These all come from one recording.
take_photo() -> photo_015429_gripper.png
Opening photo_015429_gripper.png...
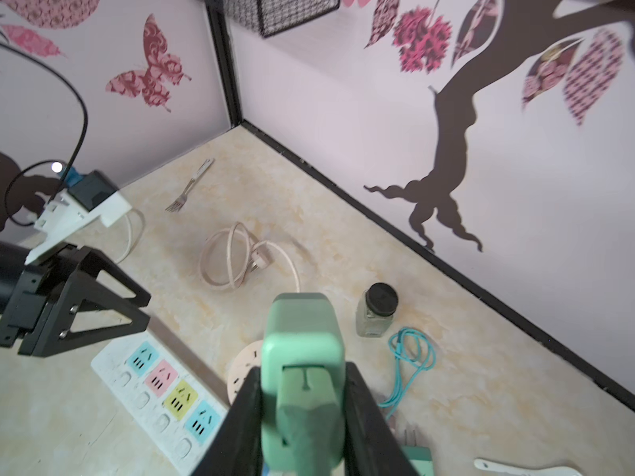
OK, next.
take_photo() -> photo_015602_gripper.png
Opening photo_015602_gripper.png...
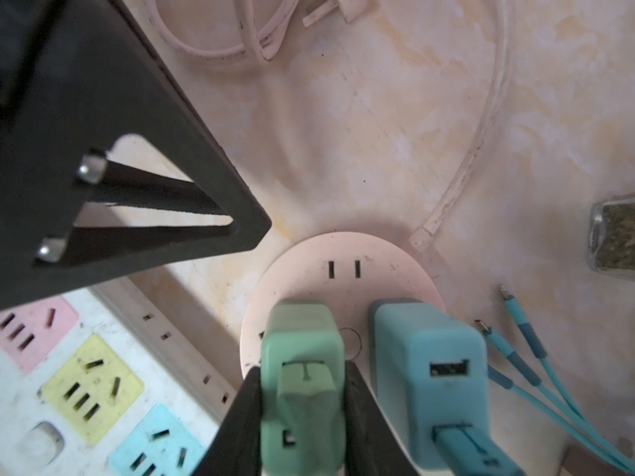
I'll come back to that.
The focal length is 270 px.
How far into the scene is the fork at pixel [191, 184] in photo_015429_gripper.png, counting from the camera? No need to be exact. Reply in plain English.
Somewhere near 61 cm.

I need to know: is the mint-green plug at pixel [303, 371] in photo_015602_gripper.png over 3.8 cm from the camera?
Yes

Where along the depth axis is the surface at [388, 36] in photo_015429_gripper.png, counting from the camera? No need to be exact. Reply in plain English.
40 cm.

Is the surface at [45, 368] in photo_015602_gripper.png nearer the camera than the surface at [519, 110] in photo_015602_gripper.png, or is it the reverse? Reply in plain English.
The surface at [45, 368] in photo_015602_gripper.png, I think.

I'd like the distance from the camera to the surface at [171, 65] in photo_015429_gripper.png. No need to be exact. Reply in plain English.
Somewhere near 60 cm.

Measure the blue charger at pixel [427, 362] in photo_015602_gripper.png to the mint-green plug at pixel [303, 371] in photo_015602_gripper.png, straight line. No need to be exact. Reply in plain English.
Somewhere around 4 cm.

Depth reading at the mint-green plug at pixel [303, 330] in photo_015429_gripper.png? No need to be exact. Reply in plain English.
About 8 cm.

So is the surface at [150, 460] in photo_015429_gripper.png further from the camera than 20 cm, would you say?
Yes

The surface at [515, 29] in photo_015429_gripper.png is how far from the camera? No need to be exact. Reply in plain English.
About 31 cm.

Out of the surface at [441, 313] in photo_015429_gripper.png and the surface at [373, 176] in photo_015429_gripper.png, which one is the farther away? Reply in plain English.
The surface at [373, 176] in photo_015429_gripper.png.

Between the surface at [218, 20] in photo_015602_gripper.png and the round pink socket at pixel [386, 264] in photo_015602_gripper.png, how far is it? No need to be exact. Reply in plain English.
About 17 cm, straight-line.

